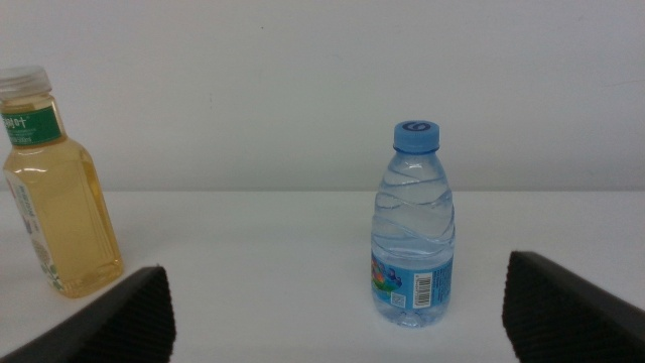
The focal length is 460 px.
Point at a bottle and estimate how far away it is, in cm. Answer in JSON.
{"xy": [413, 221], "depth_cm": 33.4}
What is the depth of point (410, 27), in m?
0.566
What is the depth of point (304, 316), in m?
0.399
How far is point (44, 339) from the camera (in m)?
0.083
